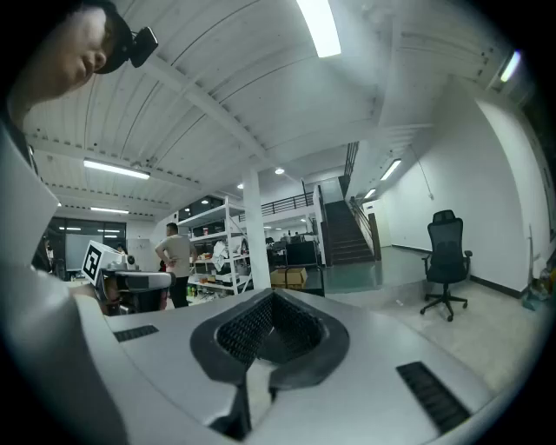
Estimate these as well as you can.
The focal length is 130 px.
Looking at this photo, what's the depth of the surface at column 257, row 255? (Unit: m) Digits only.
2.22
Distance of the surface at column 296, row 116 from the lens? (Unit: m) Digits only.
1.58
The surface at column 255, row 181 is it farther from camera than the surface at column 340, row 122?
yes
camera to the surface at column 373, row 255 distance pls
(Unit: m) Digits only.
3.09
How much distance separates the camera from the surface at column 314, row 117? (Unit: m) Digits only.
1.59
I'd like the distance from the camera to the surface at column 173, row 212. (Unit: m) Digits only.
4.05
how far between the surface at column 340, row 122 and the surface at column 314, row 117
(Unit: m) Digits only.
0.49
